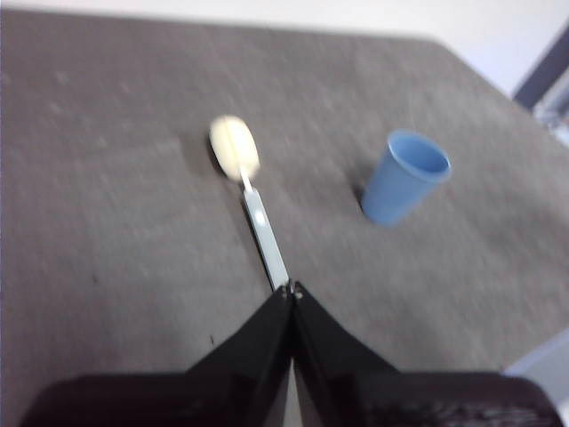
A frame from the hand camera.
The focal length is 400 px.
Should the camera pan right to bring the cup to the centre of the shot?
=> yes
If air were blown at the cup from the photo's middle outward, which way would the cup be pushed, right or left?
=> right
